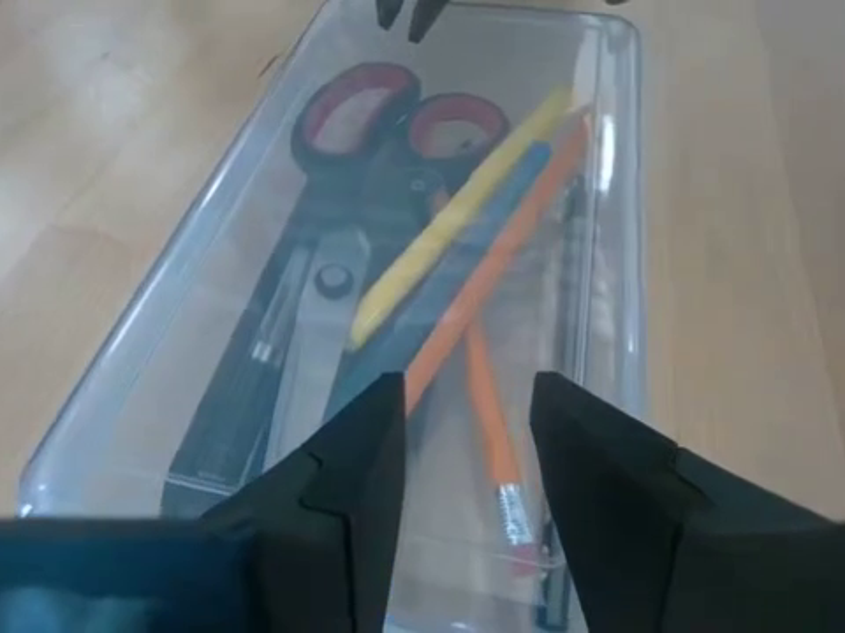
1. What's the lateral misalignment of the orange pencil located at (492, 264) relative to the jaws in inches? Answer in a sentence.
My estimate is 0.4 inches to the right.
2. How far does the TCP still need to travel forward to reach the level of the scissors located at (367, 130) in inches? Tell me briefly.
5.5 inches forward.
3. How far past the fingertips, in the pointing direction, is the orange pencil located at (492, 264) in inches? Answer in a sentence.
That'd be 3.3 inches.
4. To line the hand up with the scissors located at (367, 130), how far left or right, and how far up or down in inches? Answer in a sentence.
Shift it 1.3 inches to the left and 1.8 inches up.
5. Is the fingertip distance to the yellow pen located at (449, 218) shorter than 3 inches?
no
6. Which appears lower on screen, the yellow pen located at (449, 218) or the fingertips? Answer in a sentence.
In the camera image, the fingertips appear lower than the yellow pen located at (449, 218).
